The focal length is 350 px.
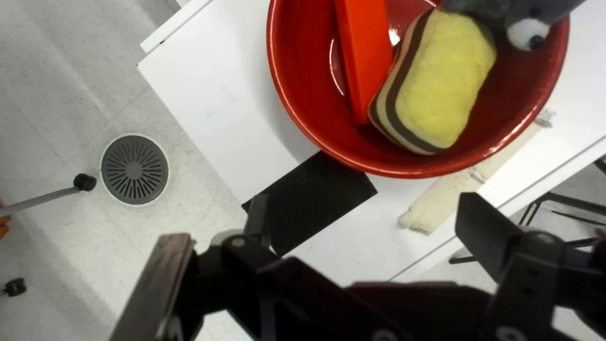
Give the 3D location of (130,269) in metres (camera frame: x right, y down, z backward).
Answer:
(-0.603, 0.349, -1.220)

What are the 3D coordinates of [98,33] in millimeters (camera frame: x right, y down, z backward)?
(-663, -446, -1133)

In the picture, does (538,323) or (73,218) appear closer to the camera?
(538,323)

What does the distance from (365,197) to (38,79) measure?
4.397 ft

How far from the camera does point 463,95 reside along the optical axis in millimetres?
183

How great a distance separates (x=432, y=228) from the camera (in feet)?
0.831

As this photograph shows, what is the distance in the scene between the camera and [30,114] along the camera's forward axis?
1181mm

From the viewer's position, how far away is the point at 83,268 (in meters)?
1.229

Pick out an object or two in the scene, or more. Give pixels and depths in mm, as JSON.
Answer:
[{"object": "orange block", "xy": [363, 52], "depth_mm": 222}, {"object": "tan strip", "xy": [440, 203], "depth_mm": 251}, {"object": "bowl", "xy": [307, 90], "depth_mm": 225}, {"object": "toy", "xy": [545, 16], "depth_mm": 170}]

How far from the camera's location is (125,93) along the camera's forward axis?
114.6 centimetres

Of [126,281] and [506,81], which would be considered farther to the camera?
[126,281]

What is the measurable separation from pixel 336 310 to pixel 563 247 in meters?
0.085

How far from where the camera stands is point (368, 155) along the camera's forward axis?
21.3 cm

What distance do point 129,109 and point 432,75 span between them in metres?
1.171

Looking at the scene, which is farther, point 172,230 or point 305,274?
point 172,230

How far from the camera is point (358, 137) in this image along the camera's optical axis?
0.753 ft

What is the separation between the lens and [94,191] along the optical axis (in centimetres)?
119.5

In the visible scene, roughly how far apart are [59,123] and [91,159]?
159 millimetres
